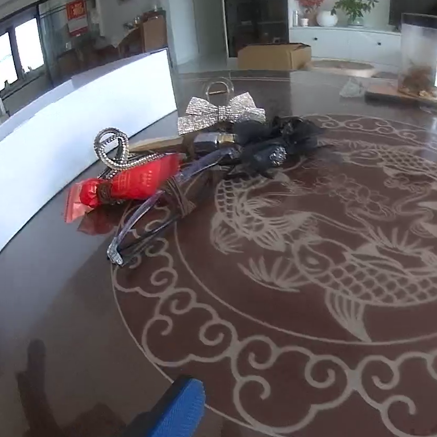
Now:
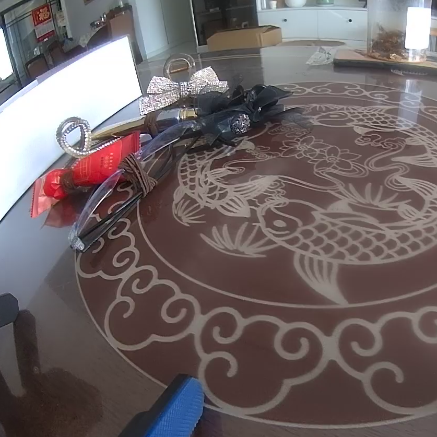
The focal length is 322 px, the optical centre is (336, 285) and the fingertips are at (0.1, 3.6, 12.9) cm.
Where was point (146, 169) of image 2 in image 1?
[183, 190]
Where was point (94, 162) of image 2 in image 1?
[132, 177]
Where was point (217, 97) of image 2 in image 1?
[255, 126]
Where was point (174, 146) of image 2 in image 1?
[211, 171]
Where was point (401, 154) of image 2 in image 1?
[427, 199]
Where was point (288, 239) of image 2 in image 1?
[320, 276]
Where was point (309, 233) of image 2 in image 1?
[340, 273]
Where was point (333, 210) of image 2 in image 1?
[362, 252]
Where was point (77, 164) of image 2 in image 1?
[113, 175]
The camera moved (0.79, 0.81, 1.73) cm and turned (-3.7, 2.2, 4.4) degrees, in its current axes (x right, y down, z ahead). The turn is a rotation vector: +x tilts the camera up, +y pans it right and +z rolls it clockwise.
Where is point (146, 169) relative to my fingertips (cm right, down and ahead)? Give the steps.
Same point in image 1: (183, 190)
Lens distortion: too large to triangulate
Estimated depth ≈ 21.3 cm
Right of the camera ≈ -15.3 cm
Down from the camera ≈ -9.4 cm
Offset = (right, down, depth) - fingertips = (-15.3, -9.4, 21.3) - (0.1, 3.6, 12.9) = (-15.4, -13.0, 8.4) cm
Between the fingers? no
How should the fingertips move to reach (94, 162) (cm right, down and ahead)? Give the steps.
Same point in image 1: (132, 177)
Lens distortion: too large to triangulate
Estimated depth ≈ 18.5 cm
Right of the camera ≈ -19.0 cm
Down from the camera ≈ -9.7 cm
Offset = (right, down, depth) - fingertips = (-19.0, -9.7, 18.5) - (0.1, 3.6, 12.9) = (-19.1, -13.3, 5.6) cm
Between the fingers? no
